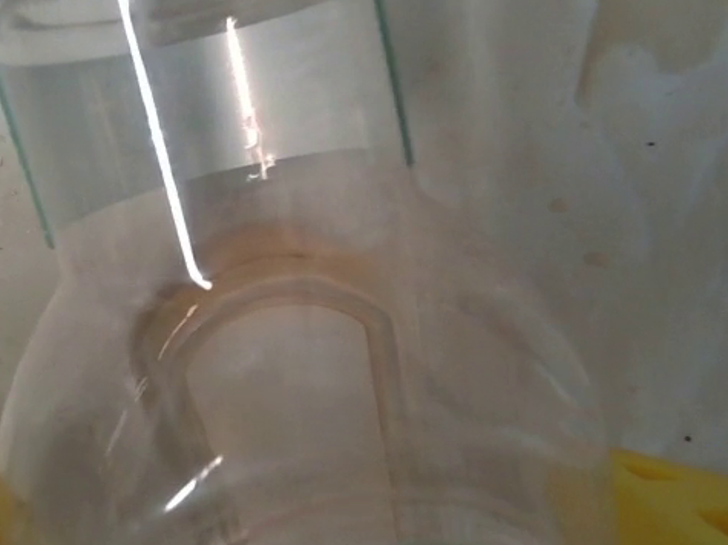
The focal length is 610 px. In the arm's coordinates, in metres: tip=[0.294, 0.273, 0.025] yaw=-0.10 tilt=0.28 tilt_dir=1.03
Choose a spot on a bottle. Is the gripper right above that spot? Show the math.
Bottle: at (291, 392)
Where the gripper would land: (270, 430)
Error right in the picture ≈ 0.004 m
Error up in the picture ≈ 0.007 m
Picture right, in the arm's axes = (cos(yaw), sin(yaw)) = (cos(-0.10), sin(-0.10)) = (0.995, -0.100)
Picture up, in the arm's axes = (-sin(yaw), cos(yaw)) = (0.100, 0.995)
Move = error right * picture right + error up * picture up = 0.004 * (0.995, -0.100) + 0.007 * (0.100, 0.995) = (0.005, 0.007) m
Target = tip + move = (0.294, 0.273) + (0.005, 0.007) = (0.299, 0.280) m
Distance to move = sqrt(0.005^2 + 0.007^2) = 0.009 m
Lined up (within 0.02 m)? 0.009 < 0.02, so yes
